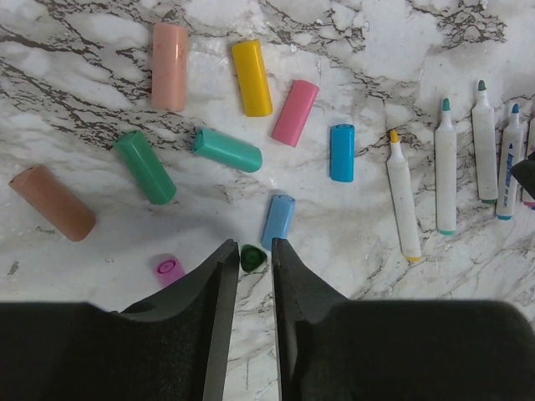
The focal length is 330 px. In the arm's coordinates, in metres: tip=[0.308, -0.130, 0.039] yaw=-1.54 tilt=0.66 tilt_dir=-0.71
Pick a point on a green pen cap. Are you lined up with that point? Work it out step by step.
Green pen cap: at (132, 146)
Where the gripper would land if lowered vertically: (232, 223)
Offset right in the picture: about -0.044 m
Offset up in the picture: about 0.046 m
Picture right, in the arm's axes = (cos(yaw), sin(yaw)) = (cos(-1.54), sin(-1.54)) = (0.031, -1.000)
Picture up, in the arm's axes = (-sin(yaw), cos(yaw)) = (1.000, 0.031)
Move = offset right * picture right + offset up * picture up = -0.044 * (0.031, -1.000) + 0.046 * (1.000, 0.031) = (0.045, 0.045) m
Target = tip + move = (0.308, -0.130) + (0.045, 0.045) = (0.353, -0.085) m
Length of the move = sqrt(0.045^2 + 0.045^2) = 0.064 m
Lined up (within 0.02 m)? 0.064 >= 0.02, so no
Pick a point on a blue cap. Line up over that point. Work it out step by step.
Blue cap: at (282, 204)
Where the gripper would land if lowered vertically: (232, 223)
Offset right in the picture: about 0.025 m
Offset up in the picture: about 0.008 m
Picture right, in the arm's axes = (cos(yaw), sin(yaw)) = (cos(-1.54), sin(-1.54)) = (0.031, -1.000)
Picture up, in the arm's axes = (-sin(yaw), cos(yaw)) = (1.000, 0.031)
Move = offset right * picture right + offset up * picture up = 0.025 * (0.031, -1.000) + 0.008 * (1.000, 0.031) = (0.009, -0.025) m
Target = tip + move = (0.308, -0.130) + (0.009, -0.025) = (0.317, -0.155) m
Length of the move = sqrt(0.009^2 + (-0.025)^2) = 0.027 m
Lined up before moving (within 0.02 m)? 0.027 >= 0.02, so no
